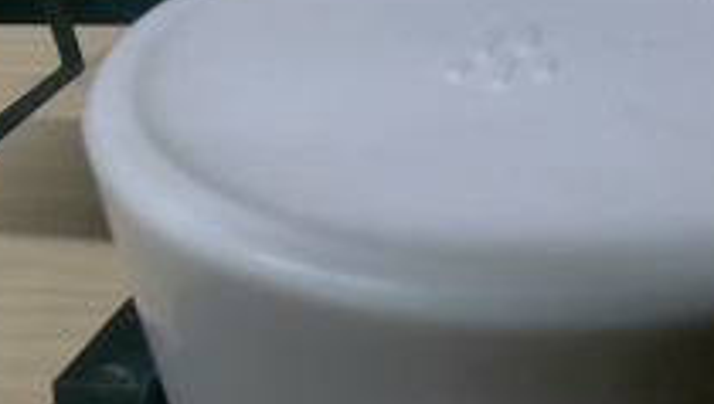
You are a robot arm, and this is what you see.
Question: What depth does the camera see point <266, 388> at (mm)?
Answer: 52 mm

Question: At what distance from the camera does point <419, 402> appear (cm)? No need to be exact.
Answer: 5 cm

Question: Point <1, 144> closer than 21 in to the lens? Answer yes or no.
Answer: yes

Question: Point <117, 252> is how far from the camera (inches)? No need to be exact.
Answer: 9 in

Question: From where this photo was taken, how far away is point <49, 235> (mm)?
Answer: 250 mm

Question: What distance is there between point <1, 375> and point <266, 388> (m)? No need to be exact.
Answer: 0.18 m

